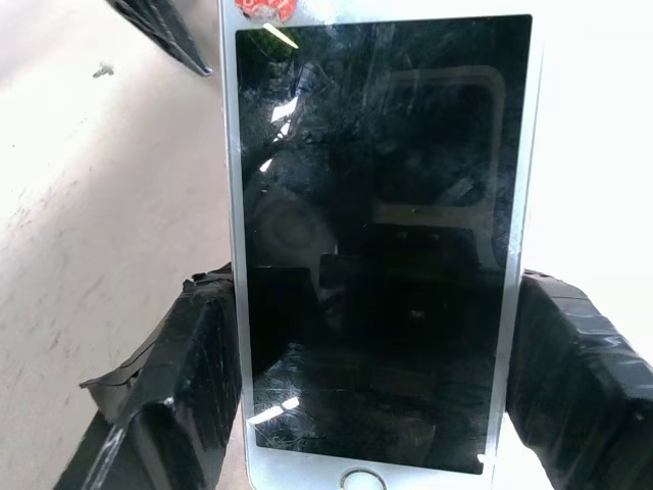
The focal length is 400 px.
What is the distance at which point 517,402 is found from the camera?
0.073 metres

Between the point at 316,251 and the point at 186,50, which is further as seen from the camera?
the point at 186,50

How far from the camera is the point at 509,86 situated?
62 millimetres

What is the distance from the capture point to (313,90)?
0.068m

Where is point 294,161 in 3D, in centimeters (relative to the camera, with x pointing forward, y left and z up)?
(7.1, 0.5, 1.5)

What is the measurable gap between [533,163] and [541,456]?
0.164 ft

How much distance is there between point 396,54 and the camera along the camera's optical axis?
64mm

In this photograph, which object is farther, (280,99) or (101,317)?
(101,317)

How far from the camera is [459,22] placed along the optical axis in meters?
0.061

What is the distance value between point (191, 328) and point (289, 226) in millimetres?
24

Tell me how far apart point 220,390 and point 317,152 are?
45 mm

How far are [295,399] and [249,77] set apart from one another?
0.200ft

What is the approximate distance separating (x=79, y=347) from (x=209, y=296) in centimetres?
7.1

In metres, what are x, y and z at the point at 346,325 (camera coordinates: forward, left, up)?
(0.076, -0.005, -0.015)

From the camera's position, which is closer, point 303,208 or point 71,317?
point 303,208

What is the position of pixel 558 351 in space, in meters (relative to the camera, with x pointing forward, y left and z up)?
(0.063, -0.038, -0.017)

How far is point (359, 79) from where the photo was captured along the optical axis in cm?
6.6

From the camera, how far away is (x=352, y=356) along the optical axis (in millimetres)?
76

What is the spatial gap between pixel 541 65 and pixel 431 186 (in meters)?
0.024

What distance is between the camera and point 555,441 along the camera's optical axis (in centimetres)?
6.5

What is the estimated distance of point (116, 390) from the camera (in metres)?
0.061
